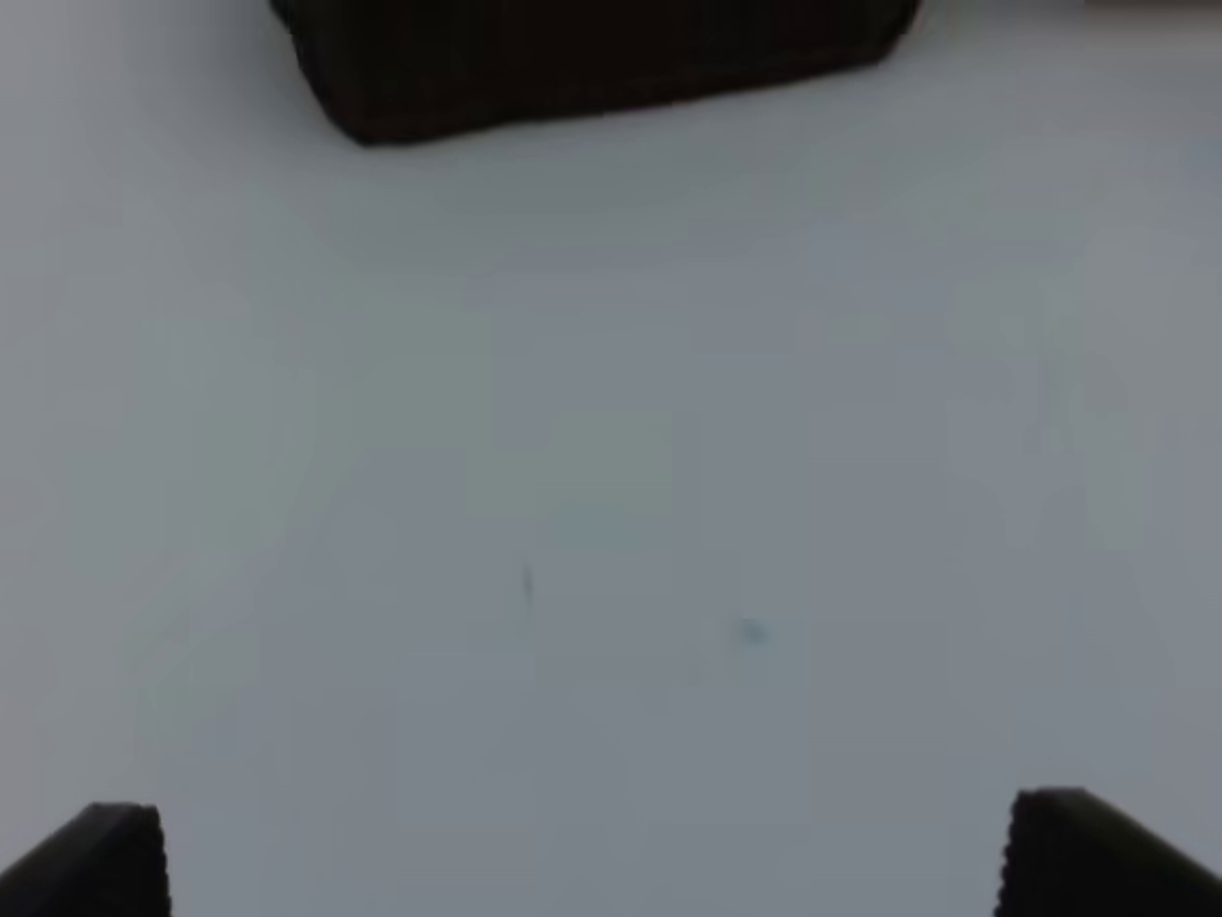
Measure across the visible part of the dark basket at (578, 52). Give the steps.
True span ≈ 21.1 cm
Opposite edges: (303, 73), (830, 73)
Span in pixels = 830 - 303 = 527 px
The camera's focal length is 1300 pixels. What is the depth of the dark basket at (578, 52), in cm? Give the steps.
Distance = focal length · true span / span in pixels = 1300 · 21.1 / 527 = 52.0 cm
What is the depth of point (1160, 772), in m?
0.387
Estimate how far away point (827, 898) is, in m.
0.370
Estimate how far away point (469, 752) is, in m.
0.393
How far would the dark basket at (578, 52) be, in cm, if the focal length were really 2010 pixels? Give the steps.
Distance = focal length · true span / span in pixels = 2010 · 21.1 / 527 = 80.5 cm
